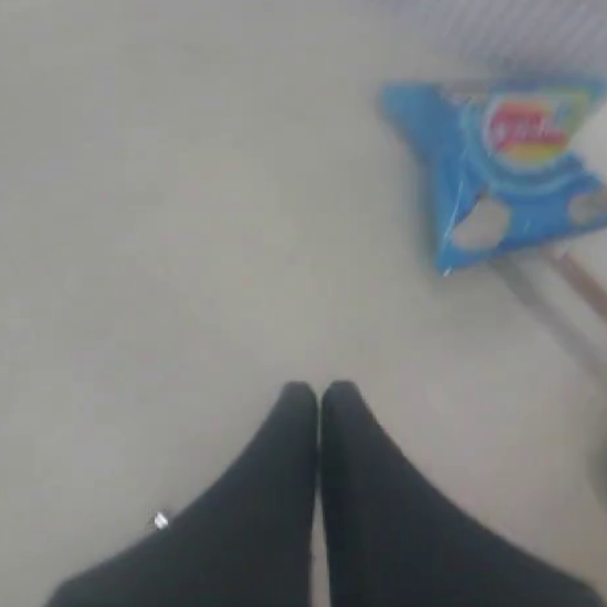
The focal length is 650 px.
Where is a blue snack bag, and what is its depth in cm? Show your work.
Position in the image: (509, 188)
Opposite edges: (493, 85), (545, 241)
Span in pixels = √((545 - 493)² + (241 - 85)²) = 164 px
Physical span ≈ 8.4 cm
Distance from the camera = focal length · physical span / span in pixels = 650 · 8.4 / 164 = 33.3 cm
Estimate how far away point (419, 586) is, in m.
0.055
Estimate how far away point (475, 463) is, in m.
0.320
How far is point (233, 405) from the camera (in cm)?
30.6
